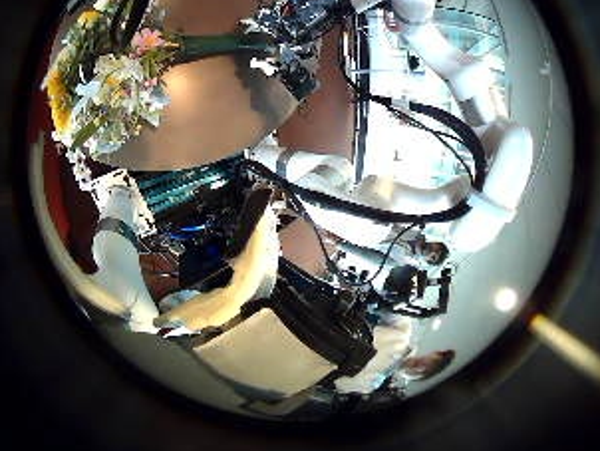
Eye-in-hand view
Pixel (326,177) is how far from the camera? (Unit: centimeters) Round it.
~31 cm

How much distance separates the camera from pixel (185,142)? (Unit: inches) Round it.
~9 in

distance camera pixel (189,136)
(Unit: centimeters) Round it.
~23 cm

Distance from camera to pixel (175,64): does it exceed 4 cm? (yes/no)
Yes

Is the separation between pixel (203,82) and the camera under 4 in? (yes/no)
No

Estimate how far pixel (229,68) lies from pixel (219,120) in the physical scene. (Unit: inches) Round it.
~5 in

